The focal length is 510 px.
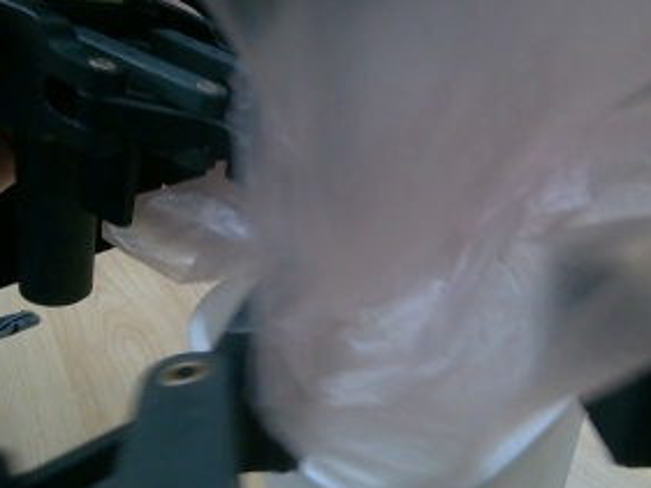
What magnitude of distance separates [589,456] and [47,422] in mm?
355

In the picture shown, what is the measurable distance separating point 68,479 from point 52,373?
0.39 metres

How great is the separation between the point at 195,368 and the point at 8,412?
1.256 feet

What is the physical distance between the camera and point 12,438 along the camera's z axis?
0.37 m

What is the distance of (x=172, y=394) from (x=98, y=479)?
0.57 inches

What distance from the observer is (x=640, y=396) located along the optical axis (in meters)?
0.07

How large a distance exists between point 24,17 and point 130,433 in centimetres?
11.1

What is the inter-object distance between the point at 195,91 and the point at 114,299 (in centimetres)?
40.6

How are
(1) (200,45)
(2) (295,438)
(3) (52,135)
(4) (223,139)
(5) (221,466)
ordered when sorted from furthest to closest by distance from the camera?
(1) (200,45)
(3) (52,135)
(4) (223,139)
(2) (295,438)
(5) (221,466)

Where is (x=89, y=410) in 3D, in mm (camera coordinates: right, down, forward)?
(-163, 116, 375)

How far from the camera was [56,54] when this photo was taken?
0.13 meters

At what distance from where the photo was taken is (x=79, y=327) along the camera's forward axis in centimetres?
46.2

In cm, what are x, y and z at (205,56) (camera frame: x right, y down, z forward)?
(-3.6, -5.7, 15.8)

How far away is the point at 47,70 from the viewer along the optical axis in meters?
0.13

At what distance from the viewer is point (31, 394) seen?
15.73 inches

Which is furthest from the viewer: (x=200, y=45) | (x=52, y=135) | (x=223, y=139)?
(x=200, y=45)

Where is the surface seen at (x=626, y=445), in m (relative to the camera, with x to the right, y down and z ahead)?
(0.049, 0.033, 0.076)

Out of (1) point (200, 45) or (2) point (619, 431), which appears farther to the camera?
(1) point (200, 45)

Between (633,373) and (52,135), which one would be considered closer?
(633,373)

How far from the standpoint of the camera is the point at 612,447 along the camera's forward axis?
0.08 metres

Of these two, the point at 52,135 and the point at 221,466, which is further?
the point at 52,135

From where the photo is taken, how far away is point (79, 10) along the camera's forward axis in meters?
0.15

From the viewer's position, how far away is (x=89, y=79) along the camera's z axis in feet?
0.40
